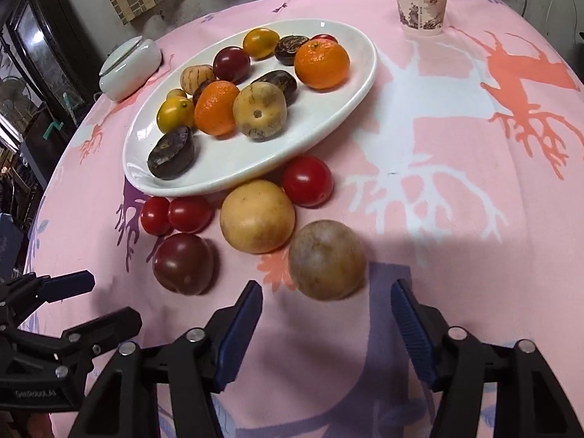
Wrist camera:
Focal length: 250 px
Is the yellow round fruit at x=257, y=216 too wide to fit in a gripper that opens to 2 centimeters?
Yep

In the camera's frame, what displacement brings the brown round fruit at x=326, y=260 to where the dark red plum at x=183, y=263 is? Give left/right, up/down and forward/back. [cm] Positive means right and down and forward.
[-8.3, 0.7, 1.3]

